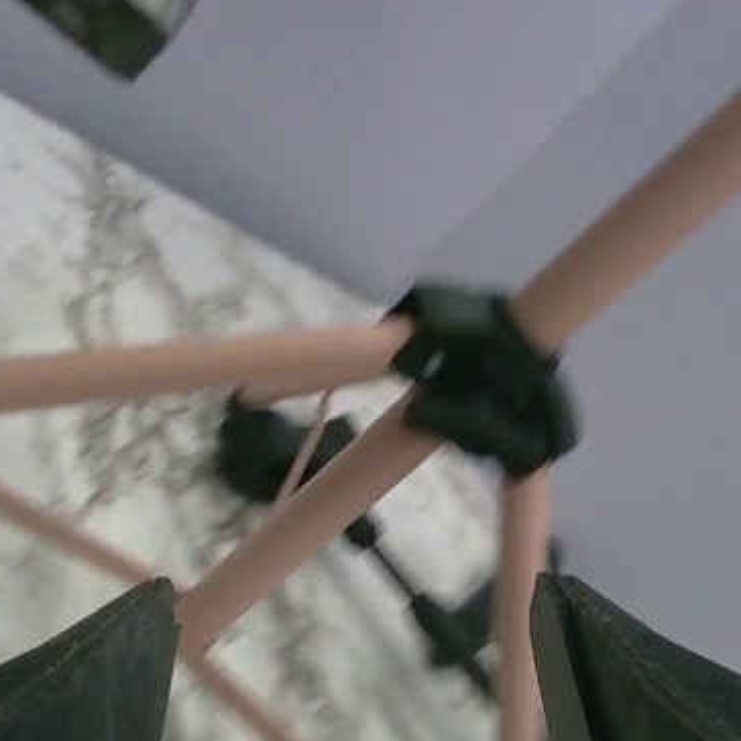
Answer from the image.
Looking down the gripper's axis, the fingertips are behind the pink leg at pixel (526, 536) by 0.053 meters.
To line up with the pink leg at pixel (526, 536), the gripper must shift right.
